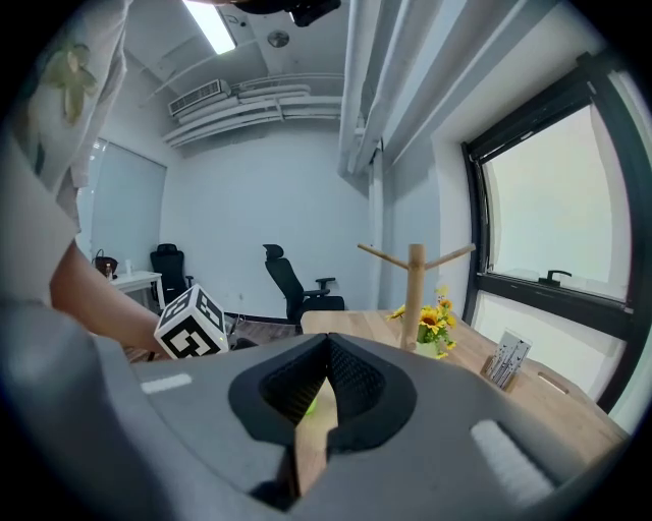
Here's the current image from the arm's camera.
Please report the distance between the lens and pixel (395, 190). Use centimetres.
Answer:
142.2 cm.
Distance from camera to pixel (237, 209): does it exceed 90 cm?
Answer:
Yes.
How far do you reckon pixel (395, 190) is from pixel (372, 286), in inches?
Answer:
39.3 in.
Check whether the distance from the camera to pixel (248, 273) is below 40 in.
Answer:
No.
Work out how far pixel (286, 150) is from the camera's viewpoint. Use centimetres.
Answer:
185.8 cm.
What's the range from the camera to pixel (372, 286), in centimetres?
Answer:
146.0 cm.
